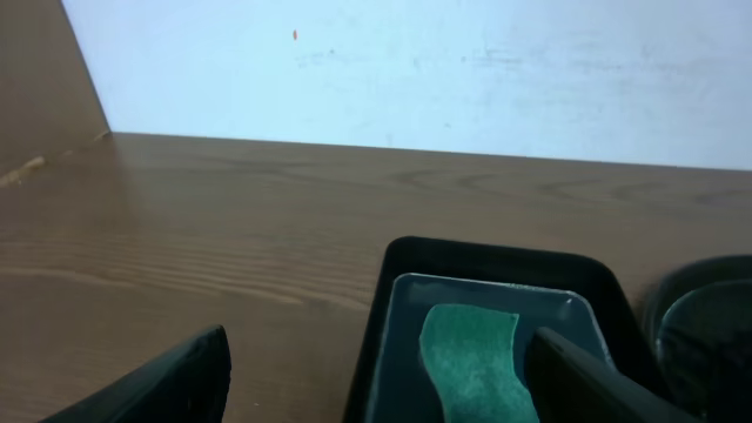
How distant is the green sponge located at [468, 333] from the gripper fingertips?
About 18.3 cm.
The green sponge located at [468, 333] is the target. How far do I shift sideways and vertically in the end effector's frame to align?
6.1 cm right and 11.7 cm down.
